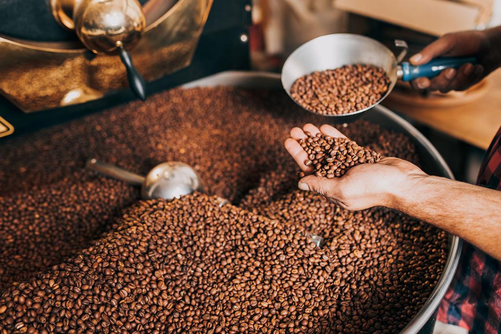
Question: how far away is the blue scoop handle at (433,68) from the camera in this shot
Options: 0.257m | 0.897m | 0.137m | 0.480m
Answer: 0.897m

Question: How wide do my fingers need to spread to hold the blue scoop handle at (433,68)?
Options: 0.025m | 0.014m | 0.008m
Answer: 0.025m

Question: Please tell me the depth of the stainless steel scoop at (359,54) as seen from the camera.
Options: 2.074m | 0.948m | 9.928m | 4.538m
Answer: 0.948m

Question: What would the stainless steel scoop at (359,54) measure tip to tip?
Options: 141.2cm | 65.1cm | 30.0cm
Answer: 30.0cm

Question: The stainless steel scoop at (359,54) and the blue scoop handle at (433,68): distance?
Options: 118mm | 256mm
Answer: 118mm

